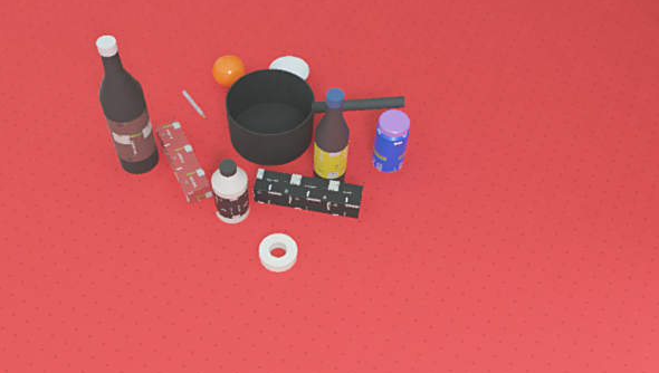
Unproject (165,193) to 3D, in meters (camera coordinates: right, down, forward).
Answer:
(-0.306, 0.013, 1.288)

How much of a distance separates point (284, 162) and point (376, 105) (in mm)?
207

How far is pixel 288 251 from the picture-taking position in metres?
1.206

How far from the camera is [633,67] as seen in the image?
5.036 feet

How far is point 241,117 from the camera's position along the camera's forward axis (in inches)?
55.11

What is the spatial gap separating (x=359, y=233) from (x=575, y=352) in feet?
1.330

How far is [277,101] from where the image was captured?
1424mm

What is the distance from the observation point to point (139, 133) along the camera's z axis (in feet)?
4.019

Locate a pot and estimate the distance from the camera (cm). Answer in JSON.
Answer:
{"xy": [280, 112], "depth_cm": 141.3}

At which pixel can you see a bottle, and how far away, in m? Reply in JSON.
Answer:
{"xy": [230, 192], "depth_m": 1.182}

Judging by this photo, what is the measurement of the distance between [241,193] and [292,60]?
40.5 cm

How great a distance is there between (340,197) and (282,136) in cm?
15.3

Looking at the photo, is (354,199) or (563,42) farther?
(563,42)

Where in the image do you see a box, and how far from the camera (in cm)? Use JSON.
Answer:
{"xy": [183, 162], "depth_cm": 128.6}

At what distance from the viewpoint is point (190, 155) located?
1.296 m

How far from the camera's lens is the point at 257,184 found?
1.258 meters

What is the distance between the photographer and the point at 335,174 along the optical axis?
126.9cm

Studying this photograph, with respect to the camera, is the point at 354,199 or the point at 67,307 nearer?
the point at 67,307

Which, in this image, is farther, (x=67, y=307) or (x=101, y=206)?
(x=101, y=206)

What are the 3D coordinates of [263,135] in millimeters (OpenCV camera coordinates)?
(-121, -92, 1259)
